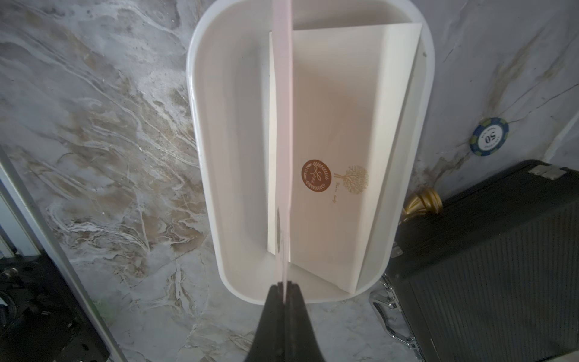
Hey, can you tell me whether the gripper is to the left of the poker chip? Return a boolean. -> True
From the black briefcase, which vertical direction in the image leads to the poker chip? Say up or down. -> Up.
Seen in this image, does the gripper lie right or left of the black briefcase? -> Left.
